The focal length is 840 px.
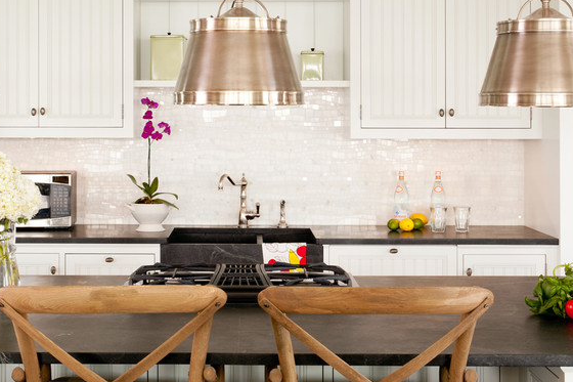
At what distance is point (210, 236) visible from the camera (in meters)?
4.44

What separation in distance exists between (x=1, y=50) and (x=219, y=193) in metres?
1.38

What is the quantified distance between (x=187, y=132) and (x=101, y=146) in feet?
1.58

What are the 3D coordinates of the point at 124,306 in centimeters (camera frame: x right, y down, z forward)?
(-35, 25, 184)

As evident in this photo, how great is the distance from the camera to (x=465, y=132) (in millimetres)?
4335

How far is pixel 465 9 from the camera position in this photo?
14.0 feet

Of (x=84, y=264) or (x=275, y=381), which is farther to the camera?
(x=84, y=264)

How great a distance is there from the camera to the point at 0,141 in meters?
4.56

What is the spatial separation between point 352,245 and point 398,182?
0.65 metres

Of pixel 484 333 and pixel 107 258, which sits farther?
pixel 107 258

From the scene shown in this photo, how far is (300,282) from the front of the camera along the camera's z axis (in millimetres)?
2596

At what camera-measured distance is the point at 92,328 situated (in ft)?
7.35

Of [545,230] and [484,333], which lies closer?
[484,333]

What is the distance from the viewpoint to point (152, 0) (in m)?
4.49

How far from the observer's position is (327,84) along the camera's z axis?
14.2 ft

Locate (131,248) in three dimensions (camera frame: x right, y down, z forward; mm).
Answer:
(-750, 277, 4054)

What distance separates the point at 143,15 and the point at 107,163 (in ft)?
2.74

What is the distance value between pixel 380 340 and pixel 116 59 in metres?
2.54

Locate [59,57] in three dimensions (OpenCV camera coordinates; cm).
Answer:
(-115, -68, 419)

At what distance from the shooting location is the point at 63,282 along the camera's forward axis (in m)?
2.83

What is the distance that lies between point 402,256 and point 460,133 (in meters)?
0.72
